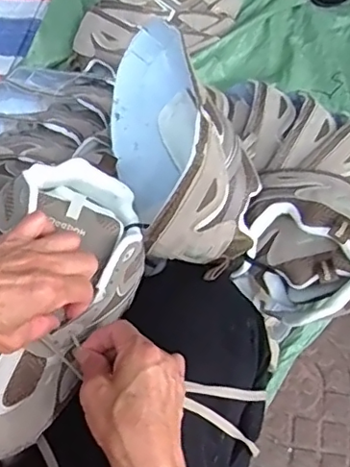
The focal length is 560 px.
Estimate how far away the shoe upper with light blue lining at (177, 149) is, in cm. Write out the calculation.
Endpoints: (134, 36), (221, 273)
Physical size ≈ 24.6 cm
Size in the image = √((221 - 134)² + (273 - 36)²) = 252 px
Depth = focal length × physical size / size in the image = 560 × 24.6 / 252 = 54.7 cm
